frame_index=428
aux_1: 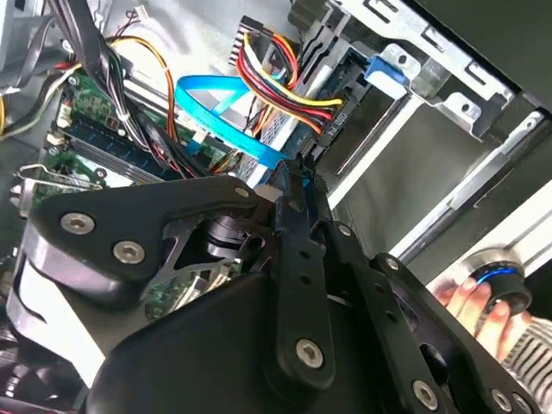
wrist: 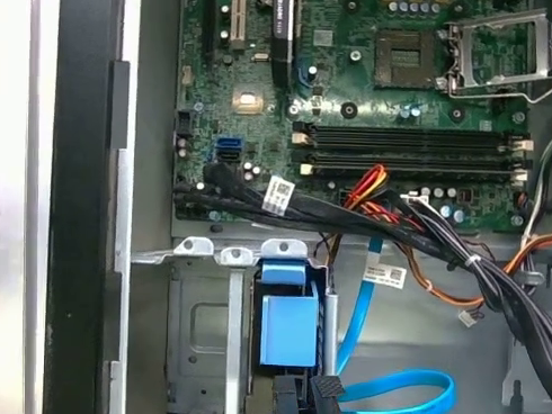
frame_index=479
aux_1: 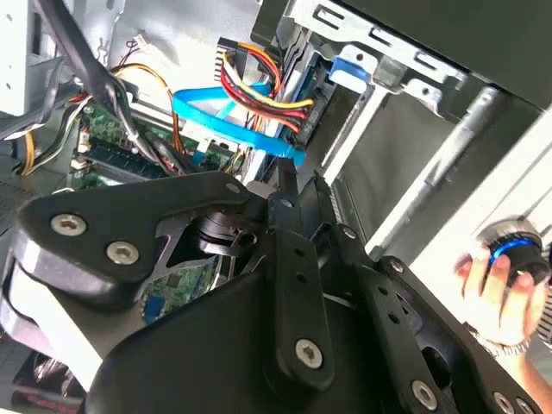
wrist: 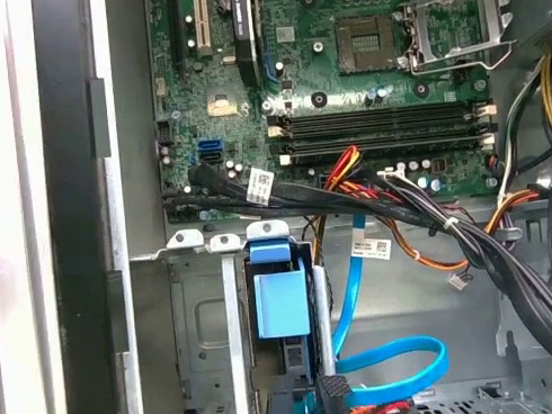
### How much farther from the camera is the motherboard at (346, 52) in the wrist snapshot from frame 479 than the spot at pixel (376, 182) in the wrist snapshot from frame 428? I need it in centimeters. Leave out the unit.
8.5

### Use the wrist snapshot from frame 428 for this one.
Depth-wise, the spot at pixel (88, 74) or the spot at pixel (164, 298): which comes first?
spot at pixel (88, 74)

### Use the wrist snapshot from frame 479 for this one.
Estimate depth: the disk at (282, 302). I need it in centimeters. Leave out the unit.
18.2

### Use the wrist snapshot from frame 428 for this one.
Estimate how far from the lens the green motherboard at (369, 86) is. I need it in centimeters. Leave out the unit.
31.6

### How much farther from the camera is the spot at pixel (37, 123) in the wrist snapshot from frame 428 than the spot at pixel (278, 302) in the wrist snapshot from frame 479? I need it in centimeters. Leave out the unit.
15.2

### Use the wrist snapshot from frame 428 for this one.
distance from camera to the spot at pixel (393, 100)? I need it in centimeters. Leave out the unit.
31.5

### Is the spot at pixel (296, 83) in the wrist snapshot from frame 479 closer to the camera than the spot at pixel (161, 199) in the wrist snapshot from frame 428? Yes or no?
No.

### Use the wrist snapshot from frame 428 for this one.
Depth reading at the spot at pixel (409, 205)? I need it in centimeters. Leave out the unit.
26.1

